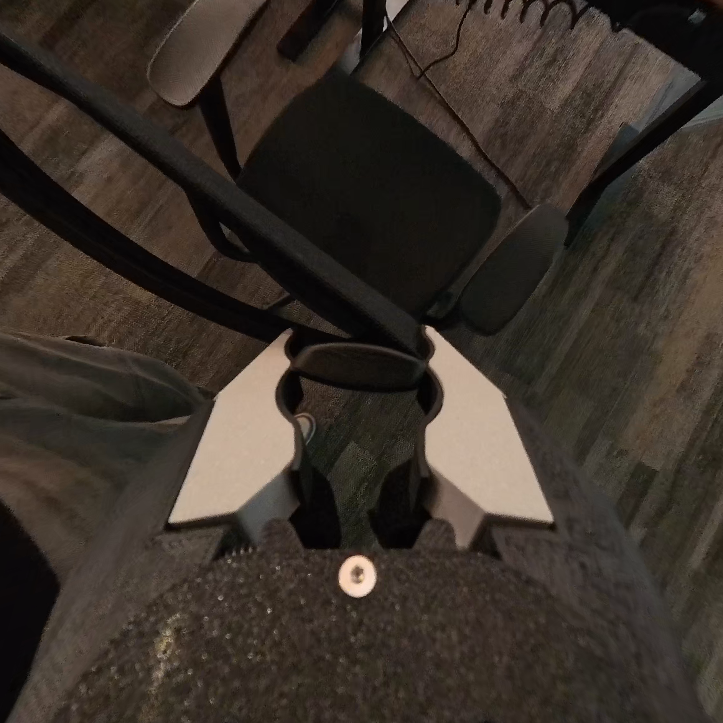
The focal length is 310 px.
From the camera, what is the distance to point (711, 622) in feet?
3.496

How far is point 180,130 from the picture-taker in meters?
1.124

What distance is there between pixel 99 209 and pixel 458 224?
1.207 metres

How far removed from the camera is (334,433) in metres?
1.054

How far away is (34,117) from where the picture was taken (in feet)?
3.589

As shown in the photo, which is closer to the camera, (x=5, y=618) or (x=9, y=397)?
(x=5, y=618)

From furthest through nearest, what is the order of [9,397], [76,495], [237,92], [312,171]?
[237,92]
[312,171]
[9,397]
[76,495]

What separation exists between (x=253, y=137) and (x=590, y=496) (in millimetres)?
1437

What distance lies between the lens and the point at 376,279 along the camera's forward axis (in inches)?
25.56

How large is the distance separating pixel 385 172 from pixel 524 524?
0.749 m

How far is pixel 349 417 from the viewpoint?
3.491ft

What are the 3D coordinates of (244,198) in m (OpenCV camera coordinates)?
(-0.046, -0.064, 0.122)

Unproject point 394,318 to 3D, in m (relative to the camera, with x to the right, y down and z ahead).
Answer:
(0.013, -0.017, 0.124)

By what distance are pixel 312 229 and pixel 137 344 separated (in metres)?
0.782

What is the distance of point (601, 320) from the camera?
1157mm

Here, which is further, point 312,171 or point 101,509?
point 312,171

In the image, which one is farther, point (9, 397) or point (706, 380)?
point (706, 380)

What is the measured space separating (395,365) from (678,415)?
1575 millimetres

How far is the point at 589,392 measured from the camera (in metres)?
1.126

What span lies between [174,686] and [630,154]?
4.933 feet

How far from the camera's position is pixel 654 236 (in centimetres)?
120.5

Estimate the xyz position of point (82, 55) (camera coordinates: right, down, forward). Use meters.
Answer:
(-1.002, -1.098, 1.127)

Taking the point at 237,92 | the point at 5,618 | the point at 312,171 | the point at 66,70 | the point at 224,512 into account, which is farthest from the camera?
the point at 237,92
